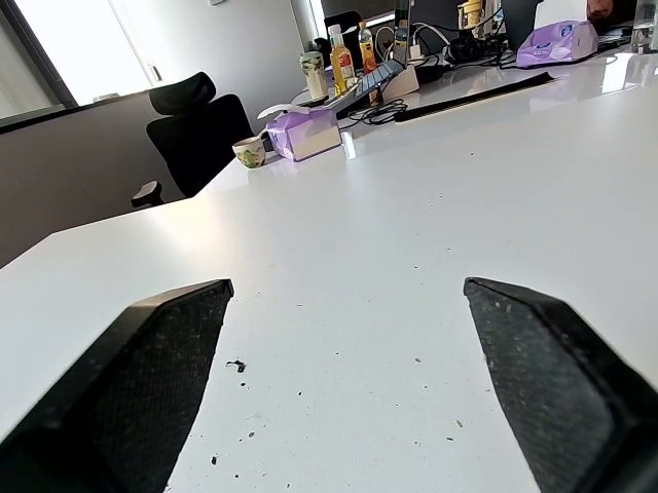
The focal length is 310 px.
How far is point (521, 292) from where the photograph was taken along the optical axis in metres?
0.07

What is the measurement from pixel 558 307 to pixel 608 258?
0.19 meters

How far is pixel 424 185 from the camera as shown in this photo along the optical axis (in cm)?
37.3

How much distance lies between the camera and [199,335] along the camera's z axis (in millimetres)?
82

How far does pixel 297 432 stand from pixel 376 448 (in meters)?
0.04

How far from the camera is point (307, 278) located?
0.27 m

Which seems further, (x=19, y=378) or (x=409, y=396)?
(x=19, y=378)

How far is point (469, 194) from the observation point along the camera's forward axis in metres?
0.32

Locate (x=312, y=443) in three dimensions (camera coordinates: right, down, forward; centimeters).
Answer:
(-1.2, 8.4, 14.8)

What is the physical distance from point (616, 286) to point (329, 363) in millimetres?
173

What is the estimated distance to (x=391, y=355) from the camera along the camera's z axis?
179 millimetres

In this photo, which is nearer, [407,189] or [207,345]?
[207,345]

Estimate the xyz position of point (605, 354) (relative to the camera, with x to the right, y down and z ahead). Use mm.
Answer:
(48, 16, 55)

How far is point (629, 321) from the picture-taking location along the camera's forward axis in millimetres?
159

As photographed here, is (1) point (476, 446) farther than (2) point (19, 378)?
No

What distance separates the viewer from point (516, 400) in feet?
0.24

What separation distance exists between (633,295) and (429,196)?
20.4cm
